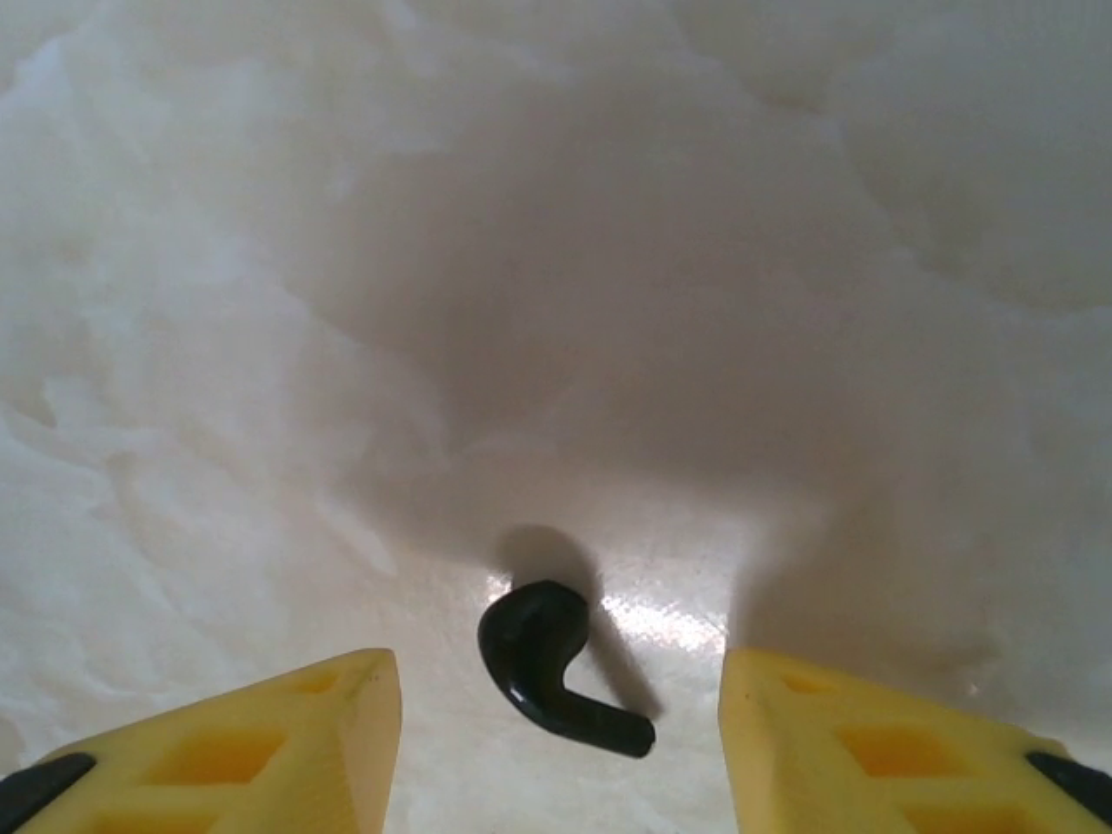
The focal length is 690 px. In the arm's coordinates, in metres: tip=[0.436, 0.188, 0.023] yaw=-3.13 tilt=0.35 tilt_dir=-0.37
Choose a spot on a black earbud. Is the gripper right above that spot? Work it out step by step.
Black earbud: at (551, 669)
Where the gripper would land: (566, 671)
Error right in the image ≈ -0.002 m
Error up in the image ≈ 0.000 m
Image right, in the arm's axes = (cos(yaw), sin(yaw)) = (cos(-3.13), sin(-3.13)) = (-1.000, -0.012)
Image up, in the arm's axes = (-sin(yaw), cos(yaw)) = (0.012, -1.000)
Move = error right · image right + error up · image up = -0.002 · (-1.000, -0.012) + 0.000 · (0.012, -1.000) = (0.002, 0.000) m
Target = tip + move = (0.436, 0.188) + (0.002, 0.000) = (0.438, 0.188) m
Length of the move = √(0.002² + 0.000²) = 0.002 m
Lined up (within 0.02 m)? 0.002 < 0.02, so yes
